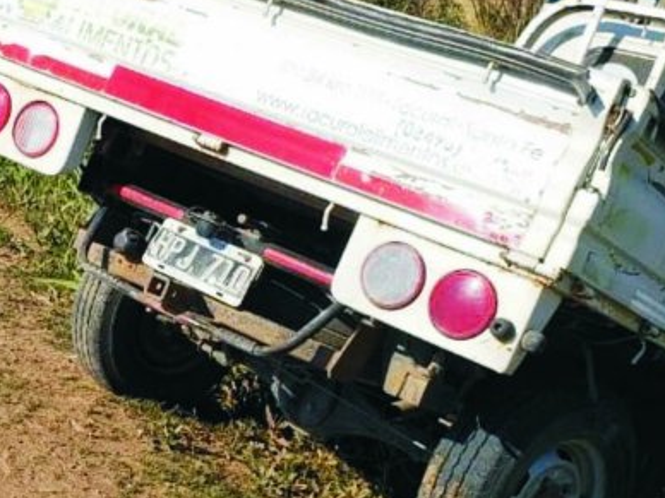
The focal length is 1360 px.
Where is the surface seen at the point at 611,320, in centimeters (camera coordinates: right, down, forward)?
(77, 20, 376)

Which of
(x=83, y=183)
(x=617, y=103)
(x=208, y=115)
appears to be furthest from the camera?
(x=83, y=183)

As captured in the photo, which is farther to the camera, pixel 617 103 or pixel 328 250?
pixel 328 250

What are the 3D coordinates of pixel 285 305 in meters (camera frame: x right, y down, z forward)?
(-0.15, 0.18, 4.39)

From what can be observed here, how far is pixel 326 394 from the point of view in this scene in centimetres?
443

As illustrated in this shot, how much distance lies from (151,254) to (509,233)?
138 cm

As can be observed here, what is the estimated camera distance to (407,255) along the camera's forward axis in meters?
3.61

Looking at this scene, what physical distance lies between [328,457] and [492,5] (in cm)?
1108

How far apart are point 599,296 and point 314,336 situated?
90 centimetres

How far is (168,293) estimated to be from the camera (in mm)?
4429

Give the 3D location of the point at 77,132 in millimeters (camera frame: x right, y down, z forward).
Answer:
(-816, -373, 4314)

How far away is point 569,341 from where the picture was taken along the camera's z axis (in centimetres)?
411

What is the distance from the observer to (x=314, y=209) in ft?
14.6

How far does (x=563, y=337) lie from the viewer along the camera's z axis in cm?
409

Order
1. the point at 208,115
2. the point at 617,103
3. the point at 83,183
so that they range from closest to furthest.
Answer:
the point at 617,103 → the point at 208,115 → the point at 83,183

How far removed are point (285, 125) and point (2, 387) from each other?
2.21 meters

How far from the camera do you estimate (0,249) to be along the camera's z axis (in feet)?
24.6

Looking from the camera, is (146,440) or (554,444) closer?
(554,444)

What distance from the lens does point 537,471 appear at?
4.16 metres

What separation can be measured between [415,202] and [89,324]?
2.09 m

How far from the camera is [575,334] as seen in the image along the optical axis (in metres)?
4.06

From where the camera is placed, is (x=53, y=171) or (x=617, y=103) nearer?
(x=617, y=103)

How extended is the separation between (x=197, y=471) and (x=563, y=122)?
2.27 meters
